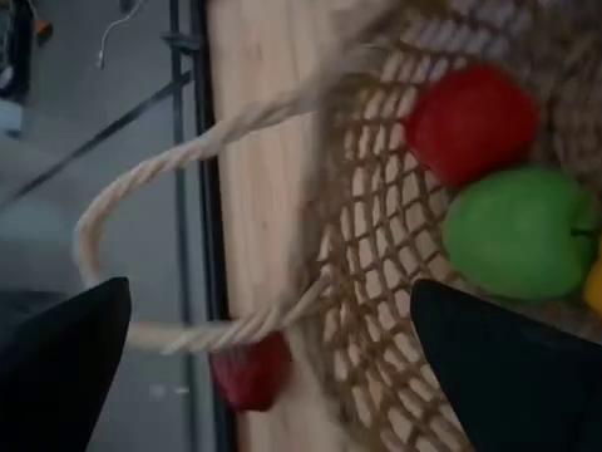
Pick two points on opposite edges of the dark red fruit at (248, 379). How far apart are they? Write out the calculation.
Physical span ≈ 7.5 cm
Edge pixels: (221, 389), (292, 364)
Span in pixels = √((292 − 221)² + (389 − 364)²) = 75 px
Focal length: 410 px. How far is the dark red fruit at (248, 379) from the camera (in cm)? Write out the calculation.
Distance = focal length × physical span ÷ span in pixels = 410 × 7.5 ÷ 75 = 41.0 cm
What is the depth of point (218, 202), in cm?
52.5
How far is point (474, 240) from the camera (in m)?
0.249
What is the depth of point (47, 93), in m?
3.581
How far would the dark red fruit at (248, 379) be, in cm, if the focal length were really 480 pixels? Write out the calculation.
Distance = focal length × physical span ÷ span in pixels = 480 × 7.5 ÷ 75 = 48.0 cm
